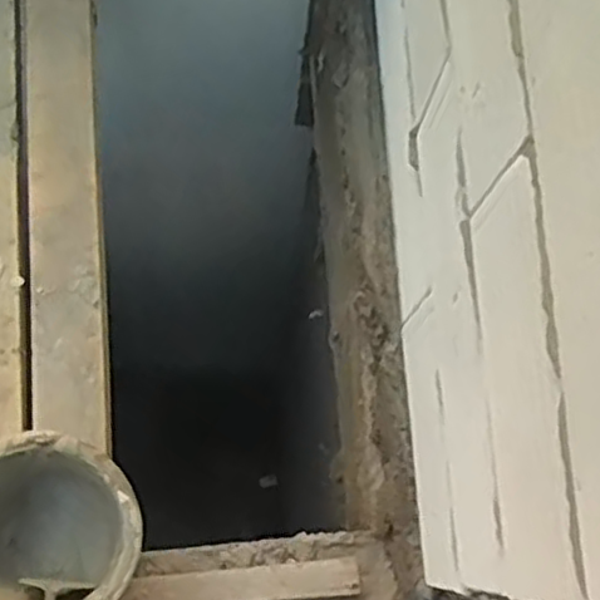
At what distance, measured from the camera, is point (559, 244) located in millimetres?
704

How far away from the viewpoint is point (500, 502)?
2.820 feet

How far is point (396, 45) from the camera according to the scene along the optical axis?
130.6 centimetres

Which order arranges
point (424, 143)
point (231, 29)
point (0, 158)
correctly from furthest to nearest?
point (231, 29), point (0, 158), point (424, 143)

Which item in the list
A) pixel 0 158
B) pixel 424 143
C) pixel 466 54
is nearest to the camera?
pixel 466 54

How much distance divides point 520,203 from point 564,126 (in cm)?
11.1

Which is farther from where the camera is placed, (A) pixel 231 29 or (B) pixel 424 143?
(A) pixel 231 29

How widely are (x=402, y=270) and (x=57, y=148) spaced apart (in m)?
0.572

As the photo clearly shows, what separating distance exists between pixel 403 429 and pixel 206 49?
0.984 meters

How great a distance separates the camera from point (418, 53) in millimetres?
1166

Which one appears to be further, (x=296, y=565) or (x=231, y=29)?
(x=231, y=29)

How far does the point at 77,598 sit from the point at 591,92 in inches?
30.60

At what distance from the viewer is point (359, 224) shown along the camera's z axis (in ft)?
4.573

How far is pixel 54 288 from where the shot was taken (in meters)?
1.272

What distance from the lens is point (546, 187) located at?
2.391 ft

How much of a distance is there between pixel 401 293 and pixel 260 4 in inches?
32.10

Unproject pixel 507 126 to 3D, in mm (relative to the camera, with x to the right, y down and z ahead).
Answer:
(186, -155, 824)

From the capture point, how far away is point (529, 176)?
782 millimetres

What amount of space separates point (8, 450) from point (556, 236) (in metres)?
0.691

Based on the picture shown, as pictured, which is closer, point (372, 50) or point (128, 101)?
point (372, 50)

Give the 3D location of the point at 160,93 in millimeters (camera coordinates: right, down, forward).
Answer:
(-305, -443, 1875)

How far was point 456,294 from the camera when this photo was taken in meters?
1.013

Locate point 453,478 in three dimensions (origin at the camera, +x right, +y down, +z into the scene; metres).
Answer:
(0.185, 0.218, 1.041)
